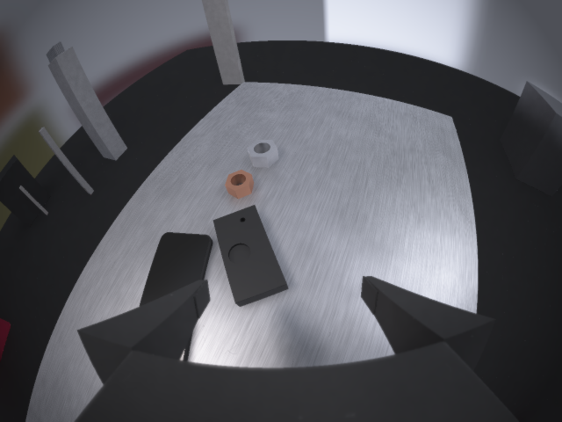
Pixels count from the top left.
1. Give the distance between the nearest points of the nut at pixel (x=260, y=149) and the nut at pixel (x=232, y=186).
23 mm.
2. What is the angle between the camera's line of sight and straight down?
36°.
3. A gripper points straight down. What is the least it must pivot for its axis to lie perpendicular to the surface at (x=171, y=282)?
0°.
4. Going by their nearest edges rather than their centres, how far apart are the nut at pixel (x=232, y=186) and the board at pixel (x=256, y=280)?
31 mm.
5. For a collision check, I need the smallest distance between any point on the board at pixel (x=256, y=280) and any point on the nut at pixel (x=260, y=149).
77 mm.
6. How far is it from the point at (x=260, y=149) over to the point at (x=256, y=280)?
199 mm.
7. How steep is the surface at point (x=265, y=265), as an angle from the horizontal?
0°.
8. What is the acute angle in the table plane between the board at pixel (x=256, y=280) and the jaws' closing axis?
70°.
